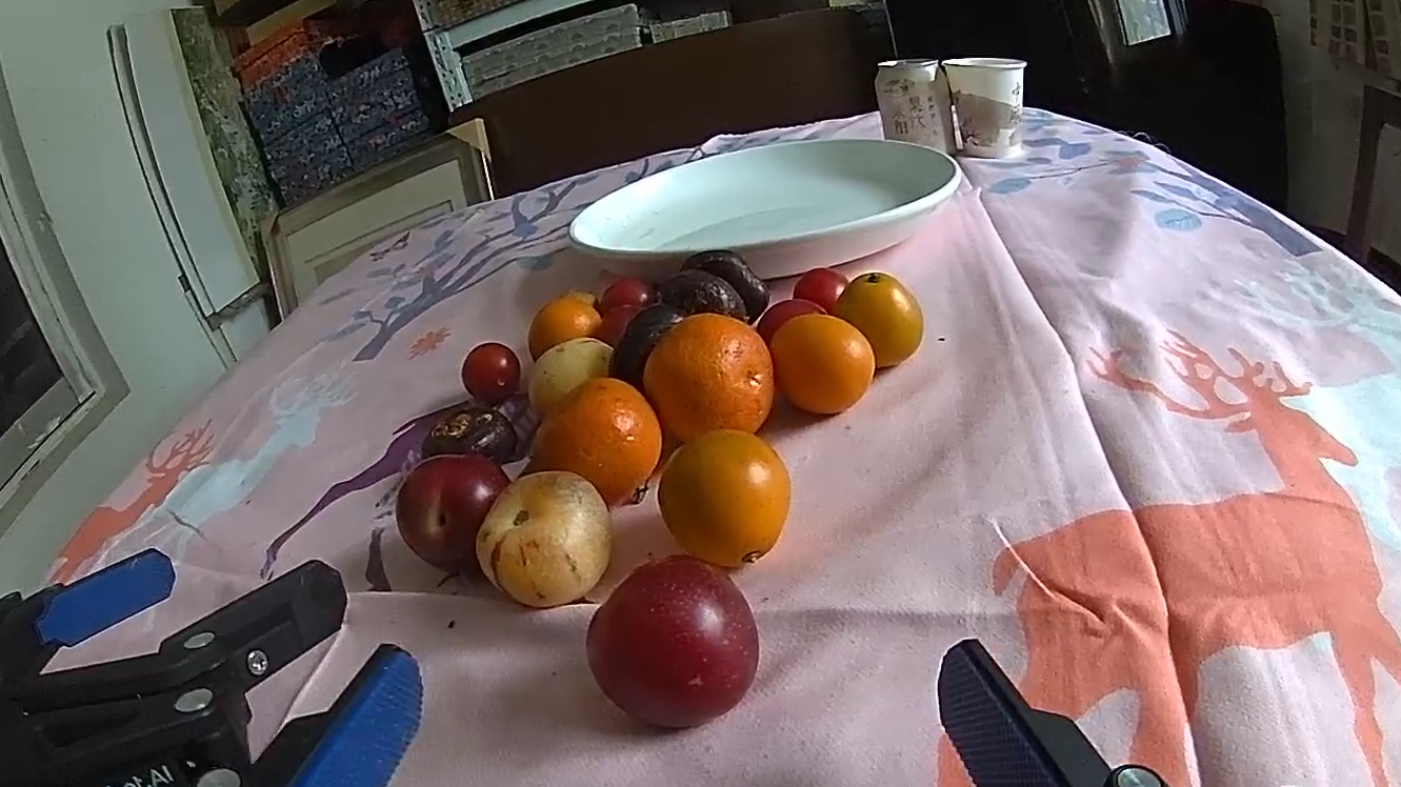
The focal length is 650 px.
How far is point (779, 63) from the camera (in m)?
1.096
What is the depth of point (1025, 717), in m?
0.081
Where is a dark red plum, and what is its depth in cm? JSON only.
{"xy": [674, 640], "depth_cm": 13.1}
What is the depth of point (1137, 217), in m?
0.298
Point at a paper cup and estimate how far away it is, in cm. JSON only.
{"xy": [986, 89], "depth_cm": 42.2}
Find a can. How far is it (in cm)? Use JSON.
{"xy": [907, 103], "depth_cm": 45.8}
